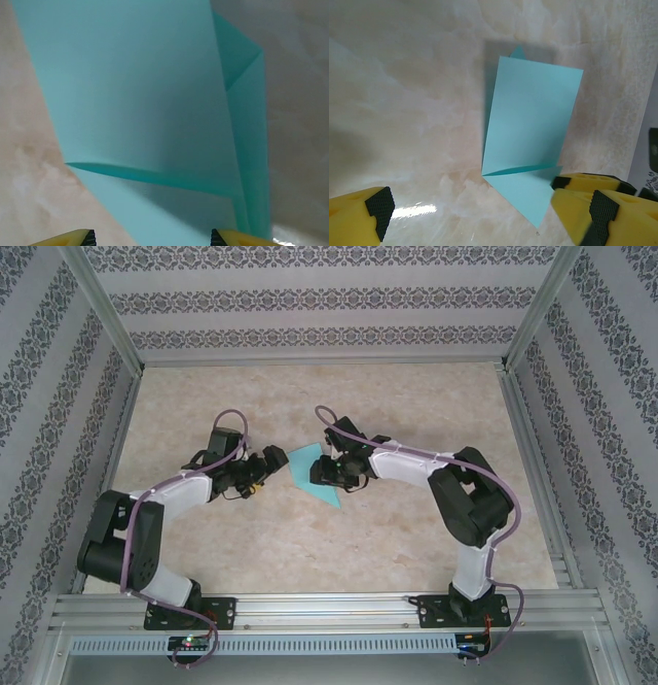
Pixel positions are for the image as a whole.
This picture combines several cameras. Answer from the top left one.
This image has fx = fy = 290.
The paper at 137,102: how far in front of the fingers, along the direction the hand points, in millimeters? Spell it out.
thirty-eight millimetres
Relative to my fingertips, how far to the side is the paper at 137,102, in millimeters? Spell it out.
six millimetres to the left
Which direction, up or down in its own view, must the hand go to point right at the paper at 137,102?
up
